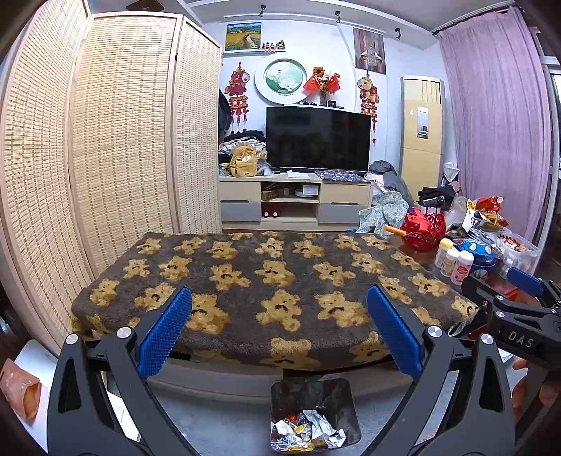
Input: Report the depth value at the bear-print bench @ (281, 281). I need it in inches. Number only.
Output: 22.4
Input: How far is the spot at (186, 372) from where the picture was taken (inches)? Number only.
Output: 17.9
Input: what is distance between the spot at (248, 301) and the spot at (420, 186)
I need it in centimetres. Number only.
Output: 209.3
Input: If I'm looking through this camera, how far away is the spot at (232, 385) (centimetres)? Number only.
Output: 47.5
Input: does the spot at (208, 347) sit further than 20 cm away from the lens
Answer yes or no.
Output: Yes
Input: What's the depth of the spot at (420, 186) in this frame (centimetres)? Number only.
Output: 183.1
